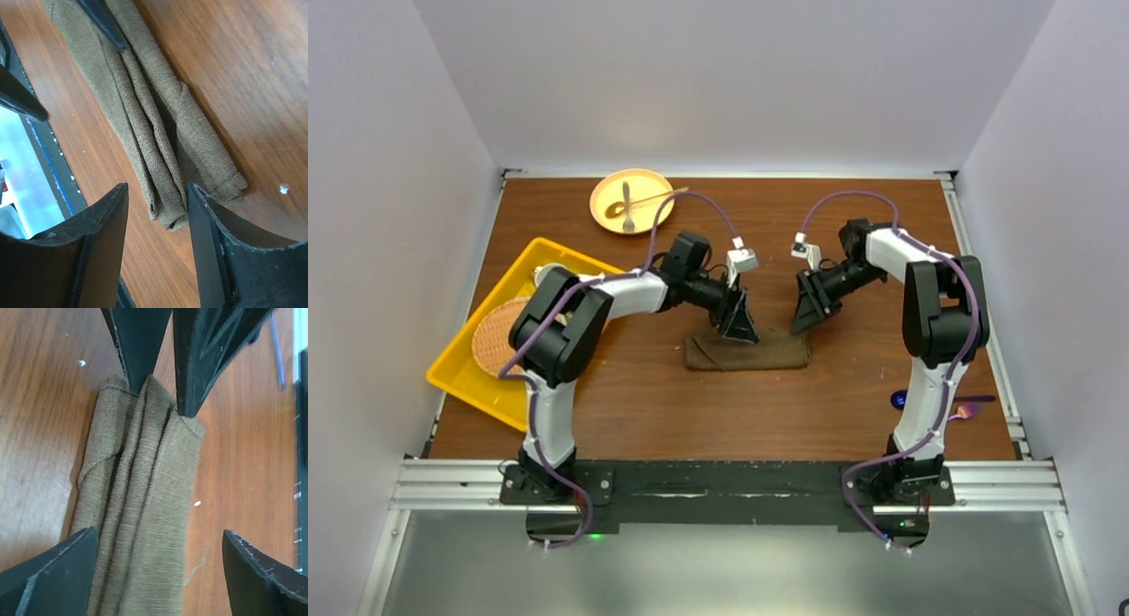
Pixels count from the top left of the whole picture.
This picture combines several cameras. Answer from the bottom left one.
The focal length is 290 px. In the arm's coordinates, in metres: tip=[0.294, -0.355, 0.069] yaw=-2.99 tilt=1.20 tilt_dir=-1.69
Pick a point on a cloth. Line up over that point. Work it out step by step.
Cloth: pixel (140, 523)
Spot straight below the gripper: (128, 540)
Offset right in the picture ≈ 0.007 m
Offset up in the picture ≈ 0.011 m
Picture right, in the arm's axes = (cos(yaw), sin(yaw)) = (cos(-2.99), sin(-2.99)) = (-0.989, -0.151)
Picture up, in the arm's axes = (-sin(yaw), cos(yaw)) = (0.151, -0.989)
Move = offset right · picture right + offset up · picture up = 0.007 · (-0.989, -0.151) + 0.011 · (0.151, -0.989) = (-0.005, -0.012) m
Target = tip + move = (0.294, -0.355) + (-0.005, -0.012) = (0.289, -0.367) m
Distance to move = √((-0.005)² + (-0.012)²) = 0.013 m
Already lined up (within 0.02 m)? 0.013 < 0.02, so yes
